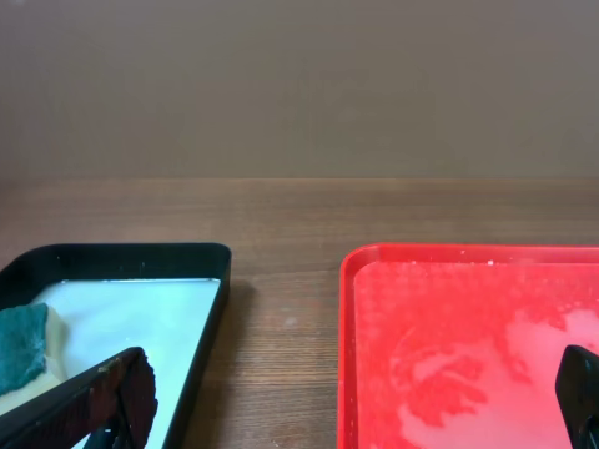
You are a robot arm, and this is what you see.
Check the distance from my fingertips to the tray @ (464,316). Answer: 28.3 cm
Distance, please: fingertips to the sponge @ (15,337). Answer: 31.4 cm
